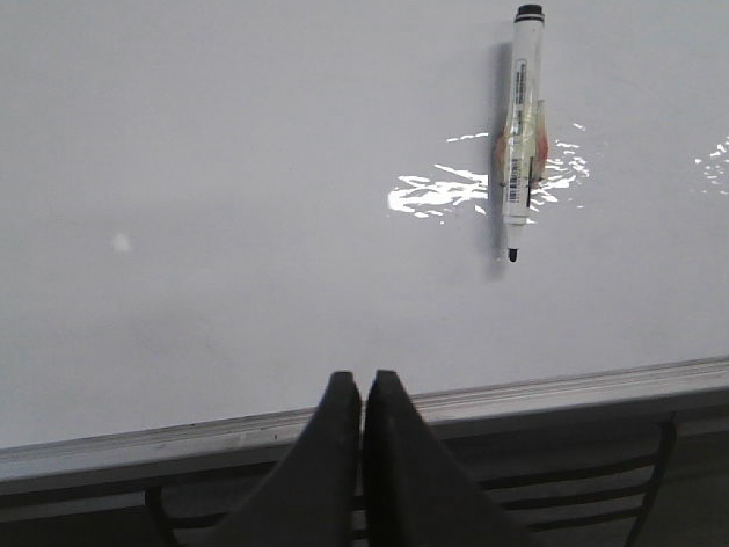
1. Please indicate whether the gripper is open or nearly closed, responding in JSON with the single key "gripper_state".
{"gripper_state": "nearly closed"}
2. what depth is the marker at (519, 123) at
30.4 centimetres
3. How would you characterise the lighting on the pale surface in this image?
Dim overall, with bright glare spots.
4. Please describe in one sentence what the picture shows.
The picture shows a white marker with a black tip and a black end against a glossy whiteboard-like surface, with the dark fingers of a gripper visible at the bottom.
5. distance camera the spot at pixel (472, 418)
34.2 centimetres
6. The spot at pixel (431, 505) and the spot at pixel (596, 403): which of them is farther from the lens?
the spot at pixel (596, 403)
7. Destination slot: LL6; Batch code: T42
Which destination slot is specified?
Slot LL6
